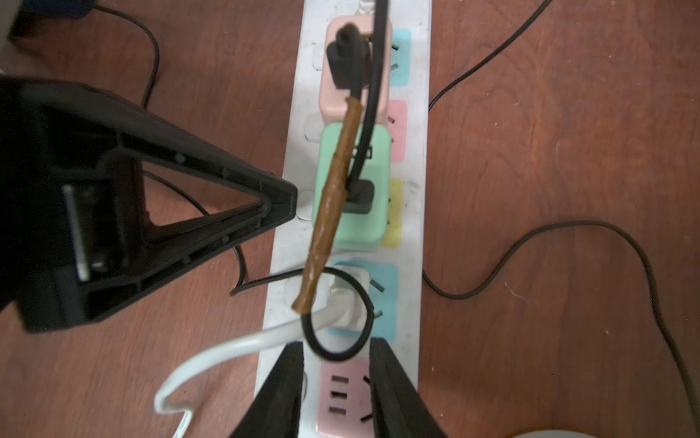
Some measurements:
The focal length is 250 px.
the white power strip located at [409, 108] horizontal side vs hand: right
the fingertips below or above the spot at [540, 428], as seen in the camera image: above
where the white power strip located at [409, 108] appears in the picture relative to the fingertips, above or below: above
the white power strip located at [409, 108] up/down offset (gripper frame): 0.077 meters up
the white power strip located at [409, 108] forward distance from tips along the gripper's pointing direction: 0.089 meters
